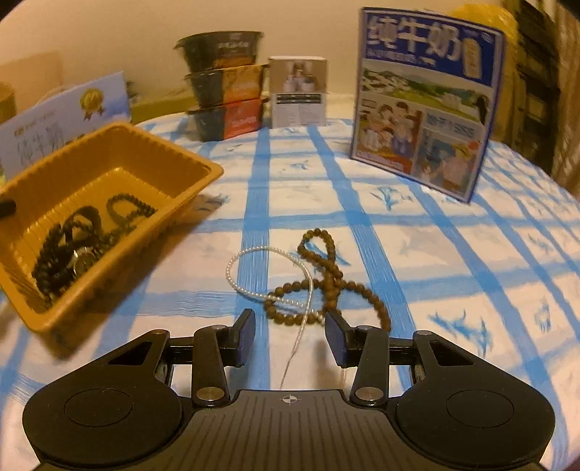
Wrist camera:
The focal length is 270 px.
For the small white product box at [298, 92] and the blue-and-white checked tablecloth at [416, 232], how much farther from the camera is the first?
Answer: About 27.2 centimetres.
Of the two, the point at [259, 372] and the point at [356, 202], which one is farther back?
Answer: The point at [356, 202].
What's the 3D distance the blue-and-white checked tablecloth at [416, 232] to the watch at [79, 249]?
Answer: About 36.3 centimetres.
